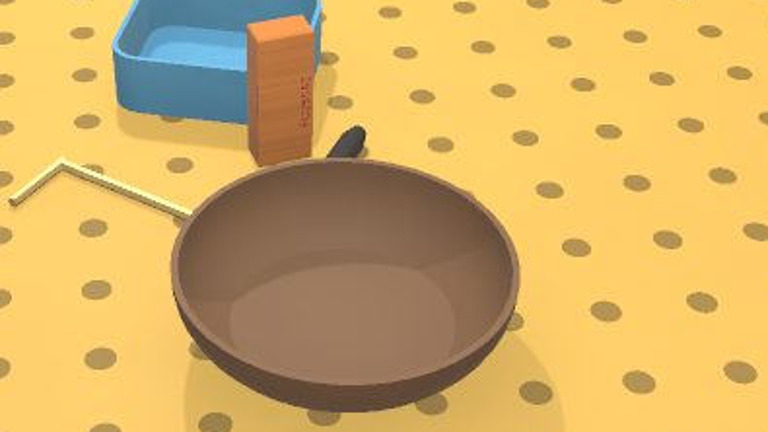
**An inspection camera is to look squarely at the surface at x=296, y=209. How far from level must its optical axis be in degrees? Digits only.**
35

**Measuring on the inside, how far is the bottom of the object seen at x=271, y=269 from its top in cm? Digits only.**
2.6

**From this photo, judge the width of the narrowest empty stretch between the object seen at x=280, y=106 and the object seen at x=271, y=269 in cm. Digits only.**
4.2

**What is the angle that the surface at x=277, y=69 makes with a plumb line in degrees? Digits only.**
0

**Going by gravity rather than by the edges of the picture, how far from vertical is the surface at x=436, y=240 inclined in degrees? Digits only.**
42

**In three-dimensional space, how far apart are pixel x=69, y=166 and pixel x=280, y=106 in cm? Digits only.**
8.5

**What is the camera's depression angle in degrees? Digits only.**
38

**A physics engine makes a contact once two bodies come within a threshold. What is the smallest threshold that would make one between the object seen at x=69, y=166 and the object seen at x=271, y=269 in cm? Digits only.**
1.6

